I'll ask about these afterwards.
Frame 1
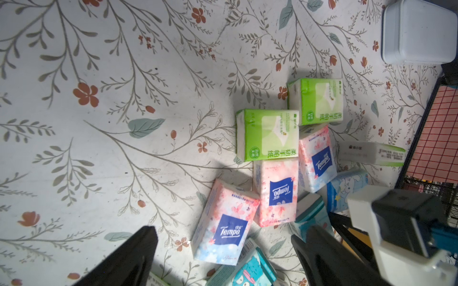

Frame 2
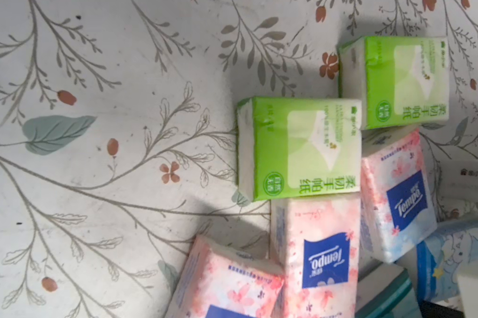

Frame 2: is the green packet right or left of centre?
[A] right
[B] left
A
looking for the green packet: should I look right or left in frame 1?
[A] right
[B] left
A
